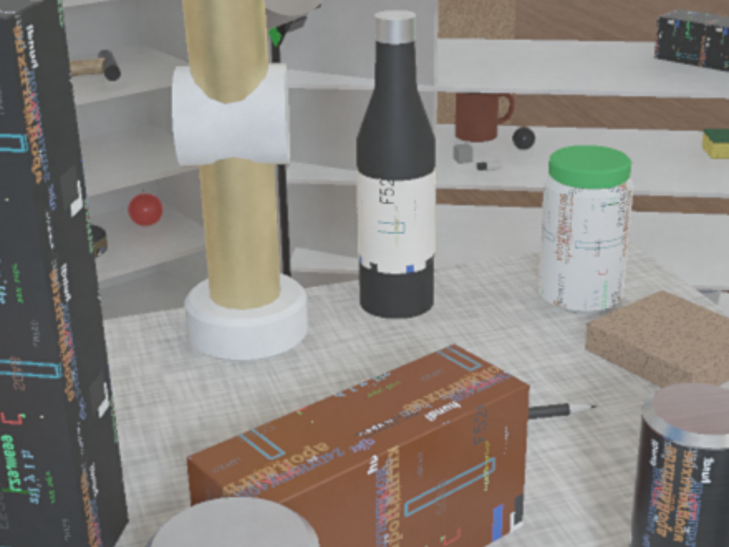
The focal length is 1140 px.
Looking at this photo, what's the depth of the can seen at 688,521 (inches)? 20.4
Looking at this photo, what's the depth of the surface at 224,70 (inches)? 29.6
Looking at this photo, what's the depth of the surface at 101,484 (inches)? 24.5
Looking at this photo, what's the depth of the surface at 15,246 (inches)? 21.0
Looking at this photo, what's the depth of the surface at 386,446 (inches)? 22.3
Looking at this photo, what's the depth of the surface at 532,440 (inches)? 29.1
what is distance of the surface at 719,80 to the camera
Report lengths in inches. 68.6
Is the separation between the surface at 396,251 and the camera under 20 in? no
